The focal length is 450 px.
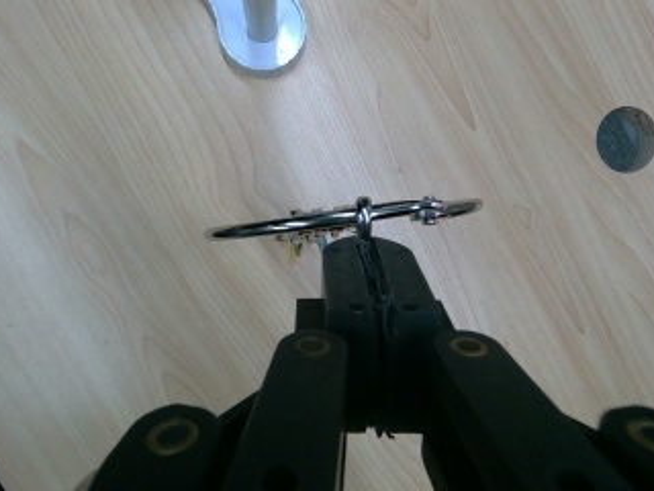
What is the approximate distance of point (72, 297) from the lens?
296 millimetres

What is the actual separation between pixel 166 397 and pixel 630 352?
350mm

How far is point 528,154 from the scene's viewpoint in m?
0.327

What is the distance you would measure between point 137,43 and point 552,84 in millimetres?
294

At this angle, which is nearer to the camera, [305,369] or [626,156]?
[305,369]

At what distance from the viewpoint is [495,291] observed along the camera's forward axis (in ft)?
1.082

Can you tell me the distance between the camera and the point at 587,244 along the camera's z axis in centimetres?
33.6

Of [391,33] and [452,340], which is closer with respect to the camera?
[452,340]

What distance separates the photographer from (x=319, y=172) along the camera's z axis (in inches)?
12.22

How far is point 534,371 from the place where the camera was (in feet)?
1.107

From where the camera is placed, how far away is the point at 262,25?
0.880 feet

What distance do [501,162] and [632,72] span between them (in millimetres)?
123

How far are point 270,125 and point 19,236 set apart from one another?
0.182 m

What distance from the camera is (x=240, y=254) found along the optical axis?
1.009 ft

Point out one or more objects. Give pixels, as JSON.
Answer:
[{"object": "thin key ring", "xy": [348, 217]}]

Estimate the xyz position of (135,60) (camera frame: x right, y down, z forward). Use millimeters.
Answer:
(-127, -123, 292)

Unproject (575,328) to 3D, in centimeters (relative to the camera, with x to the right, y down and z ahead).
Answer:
(19.0, 6.3, 33.9)

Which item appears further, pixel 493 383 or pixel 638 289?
pixel 638 289
